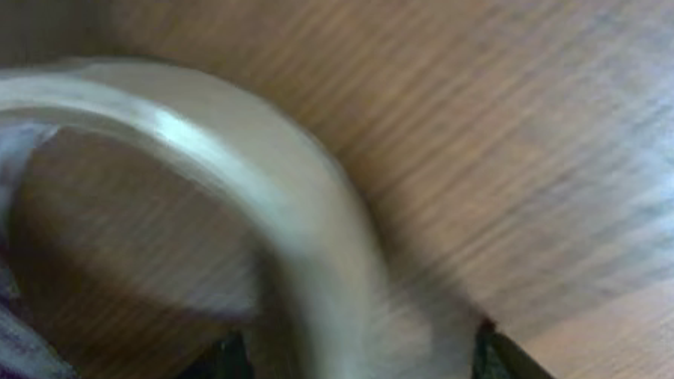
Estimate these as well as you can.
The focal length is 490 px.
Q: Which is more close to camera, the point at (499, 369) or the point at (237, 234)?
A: The point at (499, 369).
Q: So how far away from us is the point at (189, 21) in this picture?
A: 8.8 cm.
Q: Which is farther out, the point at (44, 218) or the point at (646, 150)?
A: The point at (44, 218).
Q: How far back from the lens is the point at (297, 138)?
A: 8.9 cm.
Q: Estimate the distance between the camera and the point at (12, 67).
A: 9.8 cm.
